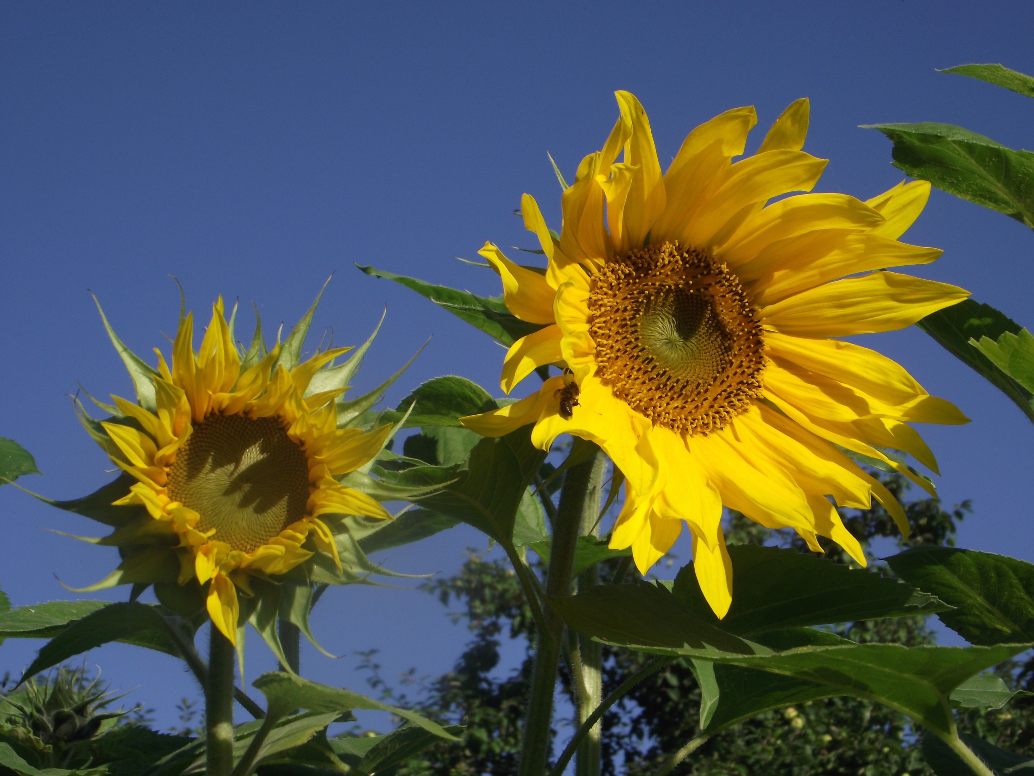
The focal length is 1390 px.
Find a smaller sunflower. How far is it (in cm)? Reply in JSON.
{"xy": [233, 465], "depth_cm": 62.7}
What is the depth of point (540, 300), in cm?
59.8
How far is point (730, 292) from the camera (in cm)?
69.8
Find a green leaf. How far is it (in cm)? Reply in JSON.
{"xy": [799, 591], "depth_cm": 63.4}
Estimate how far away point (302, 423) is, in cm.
62.8
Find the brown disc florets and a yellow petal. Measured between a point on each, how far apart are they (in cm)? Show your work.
Brown disc florets: at (675, 337), depth ≈ 70.2 cm
Yellow petal: at (860, 305), depth ≈ 67.1 cm
Difference in the image plane ≈ 8.7 cm
Depth difference = 70.2 − 67.1 = 3.1 cm
Total distance = √(difference in the image plane² + depth difference²) = √(8.7² + 3.1²) = 9.2 cm
